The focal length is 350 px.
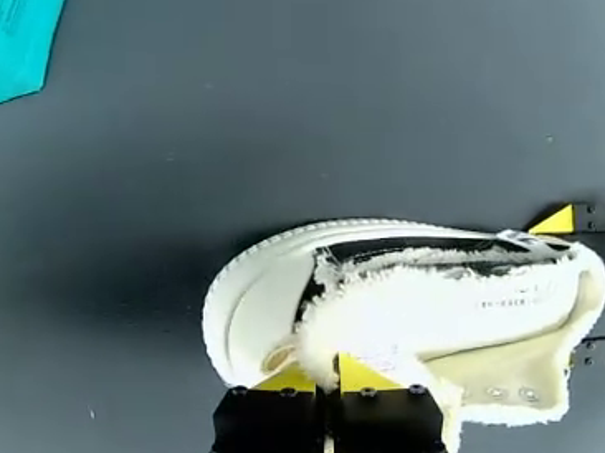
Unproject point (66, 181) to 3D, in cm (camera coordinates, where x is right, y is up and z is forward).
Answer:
(-15.5, 3.0, 19.0)

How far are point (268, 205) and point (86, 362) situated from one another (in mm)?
164

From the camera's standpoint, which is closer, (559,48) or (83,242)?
(83,242)

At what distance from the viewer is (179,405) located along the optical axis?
197mm

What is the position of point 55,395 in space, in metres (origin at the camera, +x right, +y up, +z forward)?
(-0.185, -0.122, 0.187)

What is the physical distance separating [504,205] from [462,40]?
0.419 feet

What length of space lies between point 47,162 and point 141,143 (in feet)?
0.248

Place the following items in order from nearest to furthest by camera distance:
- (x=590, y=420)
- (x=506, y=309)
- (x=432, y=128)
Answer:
(x=506, y=309)
(x=432, y=128)
(x=590, y=420)

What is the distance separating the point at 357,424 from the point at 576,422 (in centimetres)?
34.1

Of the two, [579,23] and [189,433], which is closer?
[189,433]

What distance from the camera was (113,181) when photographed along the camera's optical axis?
0.636ft

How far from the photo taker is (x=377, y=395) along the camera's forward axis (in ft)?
0.271

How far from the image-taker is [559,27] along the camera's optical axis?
22.5 centimetres

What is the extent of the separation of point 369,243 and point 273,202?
0.198 feet

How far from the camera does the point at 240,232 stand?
0.659ft

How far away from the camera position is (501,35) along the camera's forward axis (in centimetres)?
21.8

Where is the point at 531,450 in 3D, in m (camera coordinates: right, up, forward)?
(0.210, -0.213, 0.225)

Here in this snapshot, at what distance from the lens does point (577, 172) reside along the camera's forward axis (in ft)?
0.736

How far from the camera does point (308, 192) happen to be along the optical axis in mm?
205

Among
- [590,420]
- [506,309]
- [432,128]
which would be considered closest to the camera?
[506,309]

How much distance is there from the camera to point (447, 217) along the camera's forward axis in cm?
21.3

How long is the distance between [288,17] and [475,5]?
153 mm
